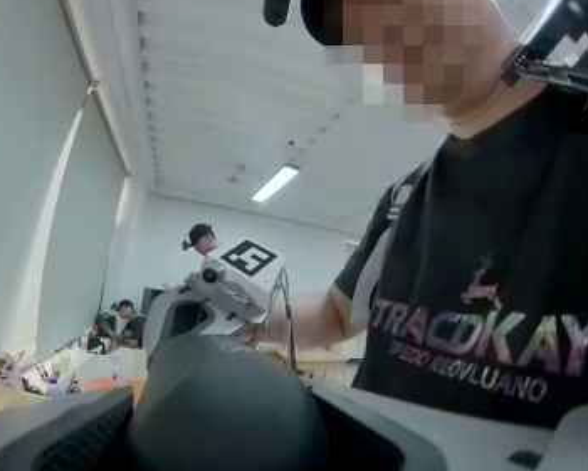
[request] Does the camera see point (269,266) at a greater distance than point (98,212)?
[reply] No.
[request] Does the camera see point (83,206) at a greater distance than point (294,172)?
[reply] No.
[request] Does the camera see point (220,157) at a greater distance than point (113,98)?
[reply] Yes.
[request] distance camera point (200,118)
[reply] 2.37 metres.
[request] How far are point (220,157) and point (294,172) from each other?
[reply] 0.99 metres.
[request] If you stretched a string from point (269,266) straight to point (98,212), how long would it be?
[reply] 2.53 metres.
[request] dist point (200,118) to point (113,98)?
[reply] 0.90 metres.
